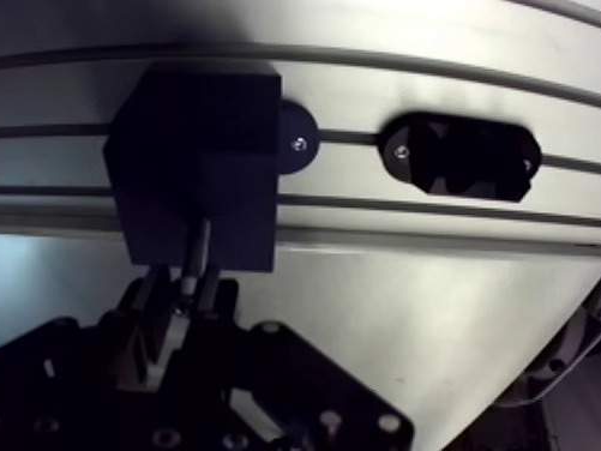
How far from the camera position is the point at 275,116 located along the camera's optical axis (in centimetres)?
20.2

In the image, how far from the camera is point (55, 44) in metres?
0.209

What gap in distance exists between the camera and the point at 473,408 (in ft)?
1.674

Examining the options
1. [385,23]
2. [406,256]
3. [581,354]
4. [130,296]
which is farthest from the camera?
[581,354]

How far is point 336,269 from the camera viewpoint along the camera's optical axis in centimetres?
32.5

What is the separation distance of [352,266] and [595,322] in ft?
0.850

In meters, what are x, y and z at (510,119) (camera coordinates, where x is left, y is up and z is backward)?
(-0.124, 0.063, -0.246)

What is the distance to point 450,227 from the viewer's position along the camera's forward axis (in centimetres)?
31.1

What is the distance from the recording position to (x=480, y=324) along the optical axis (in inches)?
14.94

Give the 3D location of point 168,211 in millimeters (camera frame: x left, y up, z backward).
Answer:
(60, 6, -203)

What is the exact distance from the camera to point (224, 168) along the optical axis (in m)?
0.187

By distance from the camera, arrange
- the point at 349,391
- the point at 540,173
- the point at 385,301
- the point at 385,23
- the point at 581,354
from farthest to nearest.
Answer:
the point at 581,354, the point at 385,301, the point at 540,173, the point at 385,23, the point at 349,391

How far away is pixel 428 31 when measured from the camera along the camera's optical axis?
211mm

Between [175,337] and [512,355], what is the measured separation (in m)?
0.330

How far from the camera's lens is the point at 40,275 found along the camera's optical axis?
0.332 meters

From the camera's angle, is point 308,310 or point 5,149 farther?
point 308,310

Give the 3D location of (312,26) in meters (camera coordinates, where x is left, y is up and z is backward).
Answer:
(-0.007, 0.098, -0.212)

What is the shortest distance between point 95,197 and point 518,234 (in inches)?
11.94

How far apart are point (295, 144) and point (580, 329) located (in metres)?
0.341

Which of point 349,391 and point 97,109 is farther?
point 97,109

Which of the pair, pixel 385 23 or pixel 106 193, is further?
pixel 106 193

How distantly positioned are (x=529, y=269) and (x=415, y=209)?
11.6 centimetres

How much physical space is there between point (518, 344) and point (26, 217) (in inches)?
17.69
